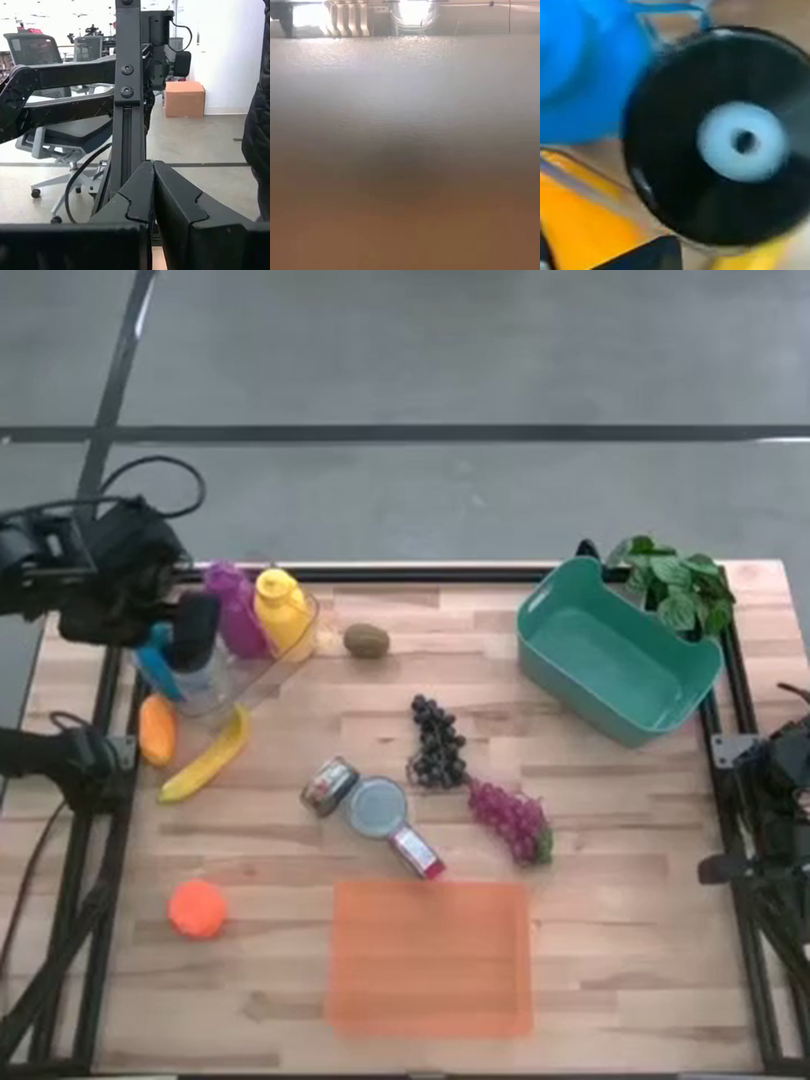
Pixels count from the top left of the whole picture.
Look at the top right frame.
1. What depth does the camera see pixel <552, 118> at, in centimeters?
approximately 22 cm
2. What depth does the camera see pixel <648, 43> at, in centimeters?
approximately 24 cm
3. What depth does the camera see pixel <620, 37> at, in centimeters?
approximately 22 cm
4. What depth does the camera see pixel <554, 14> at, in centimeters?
approximately 18 cm
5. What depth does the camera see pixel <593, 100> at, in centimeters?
approximately 23 cm
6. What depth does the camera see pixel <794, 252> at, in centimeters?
approximately 37 cm
